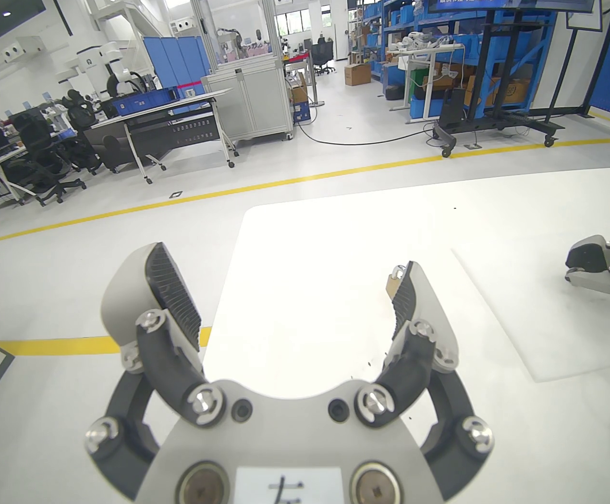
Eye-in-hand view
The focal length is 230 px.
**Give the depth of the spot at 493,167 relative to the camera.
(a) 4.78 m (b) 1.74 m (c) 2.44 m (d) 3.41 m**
b

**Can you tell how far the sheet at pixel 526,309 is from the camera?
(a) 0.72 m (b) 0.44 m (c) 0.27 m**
c

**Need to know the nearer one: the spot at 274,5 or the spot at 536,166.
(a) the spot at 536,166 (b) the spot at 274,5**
a

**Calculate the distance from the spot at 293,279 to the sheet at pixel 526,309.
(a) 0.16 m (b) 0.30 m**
b

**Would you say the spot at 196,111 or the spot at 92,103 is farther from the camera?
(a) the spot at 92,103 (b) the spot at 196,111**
a

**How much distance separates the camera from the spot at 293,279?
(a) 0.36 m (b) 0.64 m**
a

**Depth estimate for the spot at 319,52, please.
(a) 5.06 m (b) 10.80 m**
a

